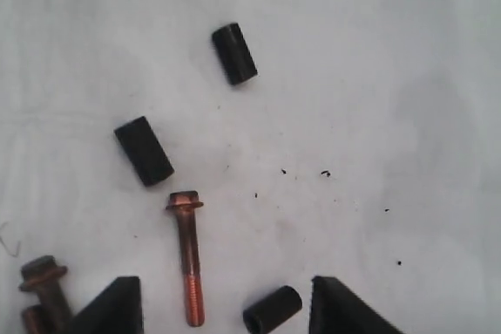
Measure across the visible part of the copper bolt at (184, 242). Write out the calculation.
Physical size ≈ 7.0 cm
Endpoints: (184, 192), (186, 319)
Size in the image = √((186 - 184)² + (319 - 192)²) = 127 px
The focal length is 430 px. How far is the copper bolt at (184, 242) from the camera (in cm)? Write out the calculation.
Depth = focal length · physical size / size in the image = 430 · 7.0 / 127 = 23.7 cm
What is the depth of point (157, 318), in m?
0.231
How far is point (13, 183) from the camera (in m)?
0.202
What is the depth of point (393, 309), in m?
0.337
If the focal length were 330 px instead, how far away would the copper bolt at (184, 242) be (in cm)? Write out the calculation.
Depth = focal length · physical size / size in the image = 330 · 7.0 / 127 = 18.2 cm
